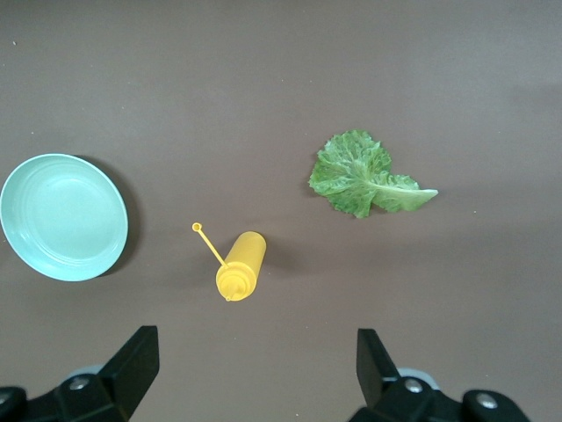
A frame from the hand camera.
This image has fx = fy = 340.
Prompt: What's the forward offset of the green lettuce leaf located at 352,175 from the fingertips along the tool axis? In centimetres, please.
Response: 33cm

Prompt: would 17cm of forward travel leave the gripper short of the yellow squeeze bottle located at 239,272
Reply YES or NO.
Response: YES

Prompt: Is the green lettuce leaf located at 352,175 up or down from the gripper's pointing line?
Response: Up

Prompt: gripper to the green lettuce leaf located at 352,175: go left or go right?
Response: Right

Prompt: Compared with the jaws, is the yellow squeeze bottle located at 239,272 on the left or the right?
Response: Left

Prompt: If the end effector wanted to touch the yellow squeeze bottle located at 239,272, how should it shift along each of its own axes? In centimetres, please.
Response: Left 4cm, down 3cm, forward 22cm

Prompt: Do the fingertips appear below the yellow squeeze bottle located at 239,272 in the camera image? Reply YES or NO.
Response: YES

